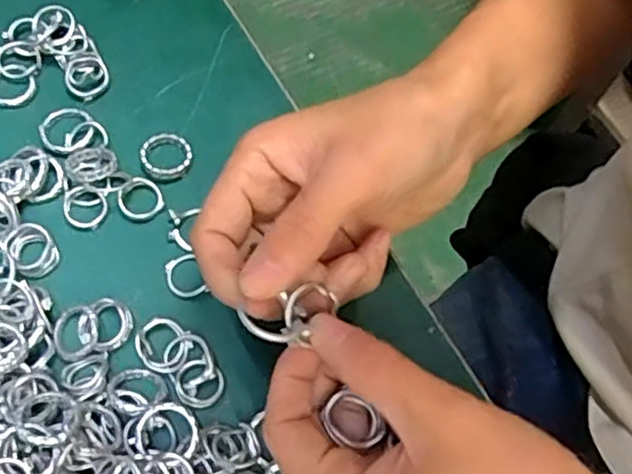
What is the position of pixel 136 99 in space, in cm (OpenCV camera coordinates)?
(-9.0, -6.7, 32.9)

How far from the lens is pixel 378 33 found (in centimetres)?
127.0

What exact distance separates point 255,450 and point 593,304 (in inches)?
7.64

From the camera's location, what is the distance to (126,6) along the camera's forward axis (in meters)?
0.352

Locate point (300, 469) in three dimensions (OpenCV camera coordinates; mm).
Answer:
(-5, 71, 204)

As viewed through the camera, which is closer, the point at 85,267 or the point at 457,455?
the point at 457,455

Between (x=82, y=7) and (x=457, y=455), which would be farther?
(x=82, y=7)

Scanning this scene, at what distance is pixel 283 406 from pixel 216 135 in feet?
0.494

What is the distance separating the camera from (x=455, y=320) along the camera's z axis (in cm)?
44.7

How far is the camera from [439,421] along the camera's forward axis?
0.196 metres

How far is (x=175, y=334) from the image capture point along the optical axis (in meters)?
0.285

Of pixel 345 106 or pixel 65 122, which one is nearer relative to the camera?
pixel 345 106

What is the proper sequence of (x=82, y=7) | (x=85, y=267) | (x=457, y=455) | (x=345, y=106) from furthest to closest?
(x=82, y=7)
(x=85, y=267)
(x=345, y=106)
(x=457, y=455)

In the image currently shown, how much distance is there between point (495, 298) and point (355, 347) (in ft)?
0.805

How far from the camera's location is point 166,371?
0.902ft

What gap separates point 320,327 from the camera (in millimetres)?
225

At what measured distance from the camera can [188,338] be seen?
281mm

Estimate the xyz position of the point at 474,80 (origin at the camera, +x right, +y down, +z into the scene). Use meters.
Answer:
(0.057, -0.058, 0.262)

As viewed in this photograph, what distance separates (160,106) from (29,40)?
0.250ft

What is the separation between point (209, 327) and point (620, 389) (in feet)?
0.688

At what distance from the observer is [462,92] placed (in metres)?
0.256

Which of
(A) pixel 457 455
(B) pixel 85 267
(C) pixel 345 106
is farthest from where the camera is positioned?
(B) pixel 85 267

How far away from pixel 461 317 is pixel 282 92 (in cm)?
19.8
